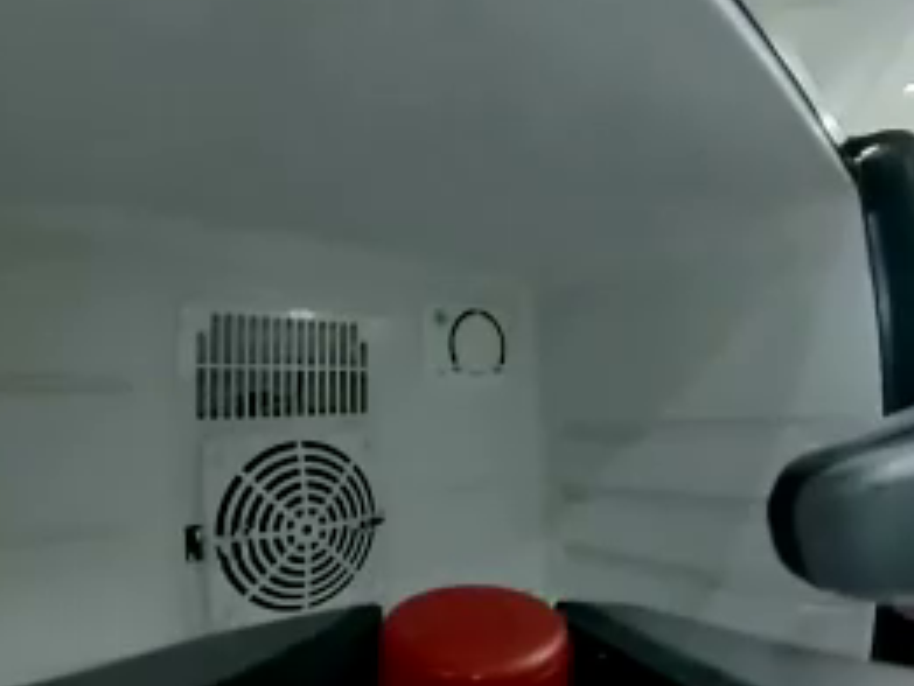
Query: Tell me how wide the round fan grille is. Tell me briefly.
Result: 3 inches
